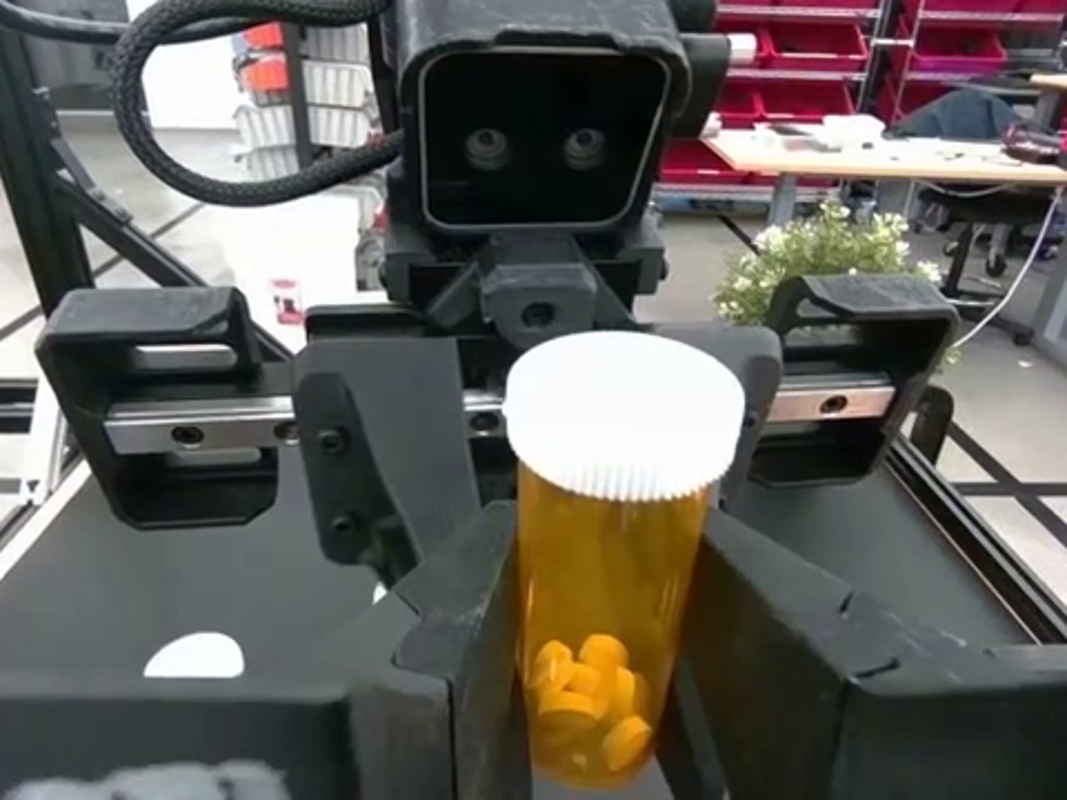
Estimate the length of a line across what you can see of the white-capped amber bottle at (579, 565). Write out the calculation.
True size ~ 5.5 cm
Edge pixels: (530, 745), (643, 333)
Size in the image = sqrt((643 - 530)**2 + (745 - 333)**2) = 427 px
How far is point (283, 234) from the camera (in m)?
2.226
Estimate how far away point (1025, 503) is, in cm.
202.1
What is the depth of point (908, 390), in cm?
16.1
